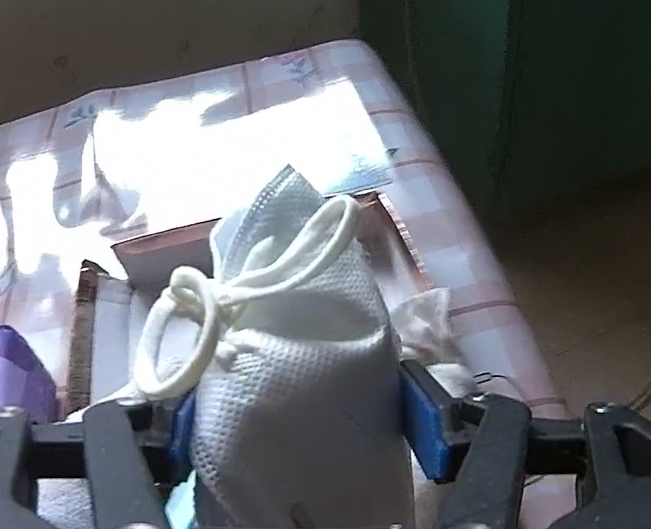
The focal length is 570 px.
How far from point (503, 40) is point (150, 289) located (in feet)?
1.589

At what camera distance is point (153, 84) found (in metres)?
0.491

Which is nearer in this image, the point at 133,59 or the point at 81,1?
the point at 81,1

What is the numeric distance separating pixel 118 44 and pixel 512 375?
978 millimetres

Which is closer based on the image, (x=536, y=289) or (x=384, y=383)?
(x=384, y=383)

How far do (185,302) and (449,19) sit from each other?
70.3cm

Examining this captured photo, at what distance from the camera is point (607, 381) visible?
27.06 inches

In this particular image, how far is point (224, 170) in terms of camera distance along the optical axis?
1.333ft

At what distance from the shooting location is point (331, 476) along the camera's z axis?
0.107m

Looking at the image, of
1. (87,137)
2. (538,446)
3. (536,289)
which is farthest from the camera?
(536,289)

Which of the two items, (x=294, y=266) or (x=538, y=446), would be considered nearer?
(x=538, y=446)

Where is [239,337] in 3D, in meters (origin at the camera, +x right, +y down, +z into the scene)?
(-0.016, 0.014, 0.107)

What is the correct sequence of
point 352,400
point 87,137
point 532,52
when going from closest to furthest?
point 352,400
point 87,137
point 532,52

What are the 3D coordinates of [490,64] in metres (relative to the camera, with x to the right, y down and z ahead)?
(0.201, -0.240, 0.635)

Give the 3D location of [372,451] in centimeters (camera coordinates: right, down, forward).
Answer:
(1.0, 3.8, 11.2)

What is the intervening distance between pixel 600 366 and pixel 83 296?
661mm

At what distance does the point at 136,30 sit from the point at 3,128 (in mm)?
582

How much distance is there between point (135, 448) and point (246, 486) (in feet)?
0.089

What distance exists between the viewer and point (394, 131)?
41.2 cm

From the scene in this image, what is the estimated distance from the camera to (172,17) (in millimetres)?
977

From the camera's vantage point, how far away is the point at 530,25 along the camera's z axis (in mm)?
574

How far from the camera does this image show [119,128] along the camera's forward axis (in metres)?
0.452

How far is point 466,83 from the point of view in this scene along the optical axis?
716 mm
